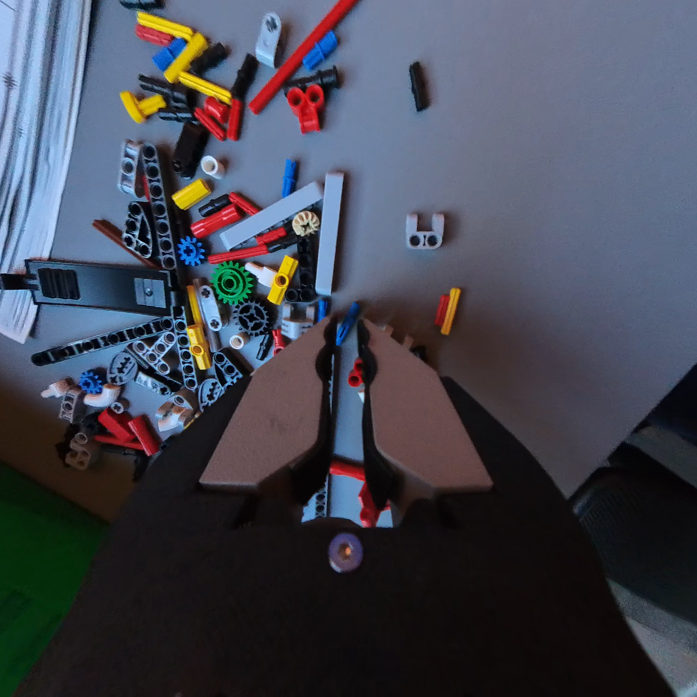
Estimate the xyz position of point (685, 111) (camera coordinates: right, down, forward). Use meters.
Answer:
(0.141, -0.100, 0.123)

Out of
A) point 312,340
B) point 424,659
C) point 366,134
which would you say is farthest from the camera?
point 366,134

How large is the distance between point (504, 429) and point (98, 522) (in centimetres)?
25.9

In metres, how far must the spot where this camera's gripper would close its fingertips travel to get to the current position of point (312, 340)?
0.044

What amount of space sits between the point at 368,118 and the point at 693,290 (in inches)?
6.85

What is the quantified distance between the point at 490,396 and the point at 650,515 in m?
0.142

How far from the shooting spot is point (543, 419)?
0.163 meters

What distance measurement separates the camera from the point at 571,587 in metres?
0.049

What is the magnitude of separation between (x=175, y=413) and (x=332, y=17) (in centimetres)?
19.9

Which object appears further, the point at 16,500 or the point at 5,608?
the point at 16,500

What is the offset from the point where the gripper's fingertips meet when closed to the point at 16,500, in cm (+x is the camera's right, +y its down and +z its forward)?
(-20.3, 10.8, 2.7)

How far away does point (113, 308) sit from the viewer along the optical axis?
157mm

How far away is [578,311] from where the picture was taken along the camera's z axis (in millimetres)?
147

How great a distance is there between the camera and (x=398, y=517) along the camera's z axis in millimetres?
78

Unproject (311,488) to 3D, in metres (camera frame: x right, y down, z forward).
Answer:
(-0.009, 0.036, 0.075)

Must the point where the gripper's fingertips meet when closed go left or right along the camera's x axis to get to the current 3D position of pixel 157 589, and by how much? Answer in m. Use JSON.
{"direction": "left", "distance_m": 0.030}

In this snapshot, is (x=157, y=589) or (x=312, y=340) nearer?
(x=157, y=589)

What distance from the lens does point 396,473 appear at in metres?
0.068

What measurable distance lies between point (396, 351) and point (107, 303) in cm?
15.8

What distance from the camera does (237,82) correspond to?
0.126 m

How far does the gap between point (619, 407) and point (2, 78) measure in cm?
33.4

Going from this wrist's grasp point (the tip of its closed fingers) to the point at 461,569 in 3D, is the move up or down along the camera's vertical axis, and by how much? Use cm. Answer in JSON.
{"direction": "down", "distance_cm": 5.1}

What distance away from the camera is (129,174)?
136mm

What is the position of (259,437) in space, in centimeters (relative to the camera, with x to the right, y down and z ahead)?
(-2.3, 2.3, 7.5)

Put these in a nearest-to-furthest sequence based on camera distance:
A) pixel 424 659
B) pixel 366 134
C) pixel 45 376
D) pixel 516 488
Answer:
pixel 424 659 < pixel 516 488 < pixel 366 134 < pixel 45 376

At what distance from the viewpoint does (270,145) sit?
5.36 inches

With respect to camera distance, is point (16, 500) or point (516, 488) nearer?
point (516, 488)
